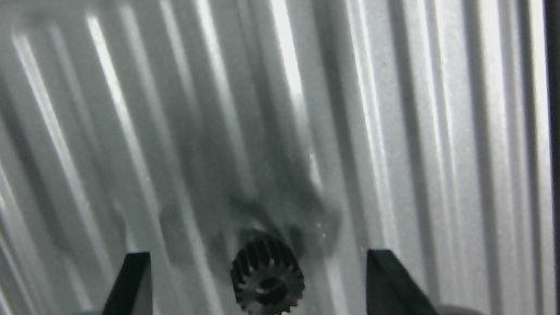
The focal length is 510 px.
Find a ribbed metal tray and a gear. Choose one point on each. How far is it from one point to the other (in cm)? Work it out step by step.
Ribbed metal tray: pixel (279, 31), depth ≈ 14.2 cm
Gear: pixel (267, 276), depth ≈ 15.2 cm
Gap in the image plane ≈ 7.3 cm
Depth gap = 15.2 - 14.2 = 1.0 cm
Total distance = √(gap in the image plane² + depth gap²) = √(7.3² + 1.0²) = 7.4 cm
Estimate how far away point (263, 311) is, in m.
0.155
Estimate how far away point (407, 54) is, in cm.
14.5
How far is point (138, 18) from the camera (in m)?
0.139
